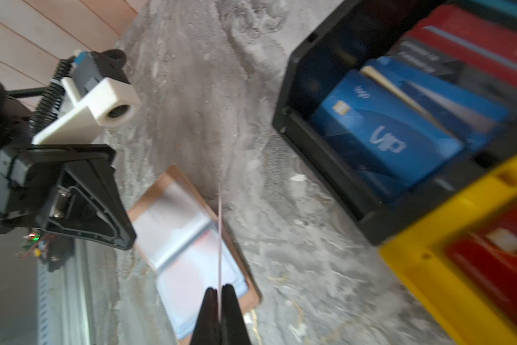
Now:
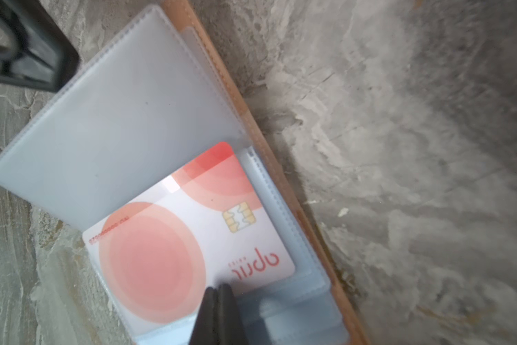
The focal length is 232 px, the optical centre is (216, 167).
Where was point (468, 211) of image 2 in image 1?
[279, 239]
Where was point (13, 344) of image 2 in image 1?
[103, 338]
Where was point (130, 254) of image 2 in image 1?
[167, 269]
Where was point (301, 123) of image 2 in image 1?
[231, 210]
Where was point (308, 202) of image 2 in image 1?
[235, 241]
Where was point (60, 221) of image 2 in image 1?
[133, 263]
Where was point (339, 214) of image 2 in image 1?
[244, 245]
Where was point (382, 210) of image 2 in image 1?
[257, 242]
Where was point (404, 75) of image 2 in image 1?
[261, 192]
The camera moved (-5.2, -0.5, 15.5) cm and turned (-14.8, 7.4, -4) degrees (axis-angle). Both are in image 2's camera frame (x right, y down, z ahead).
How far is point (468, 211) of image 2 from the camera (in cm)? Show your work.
In image 1: (279, 239)
Lens distortion: small
Corrected for the turn = (279, 239) rotated by (14.8, -7.4, 4) degrees = (243, 179)
Disparity in x = 243 − 468 = -225 px
Pixels from centre = 243 − 216 = 27 px
Depth = (focal length × move right − pixels from centre × move ahead) ÷ disparity = (232 × (-5.2) − 27 × 15.5) ÷ (-225) = (-1206.4 − 418.5) ÷ (-225) = -1624.9 ÷ (-225) = 7.2 cm
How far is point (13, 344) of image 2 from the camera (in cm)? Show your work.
In image 1: (103, 338)
Lens distortion: small, but non-square pixels can throw off triangulation
Depth ≈ 16.9 cm
